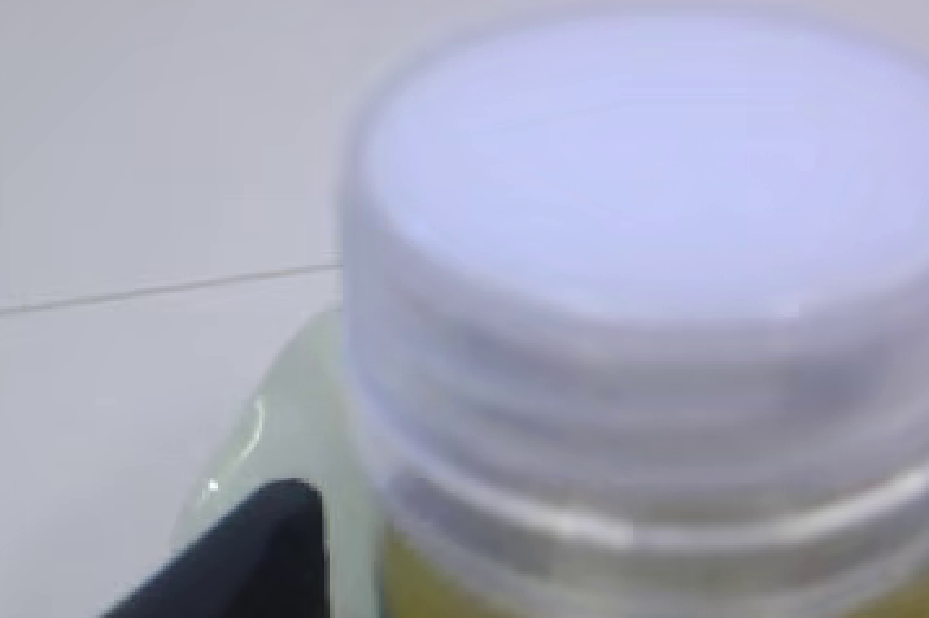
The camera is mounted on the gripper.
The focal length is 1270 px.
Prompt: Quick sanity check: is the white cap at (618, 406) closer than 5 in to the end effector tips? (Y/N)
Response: Y.

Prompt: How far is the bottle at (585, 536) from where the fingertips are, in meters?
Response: 0.057 m.

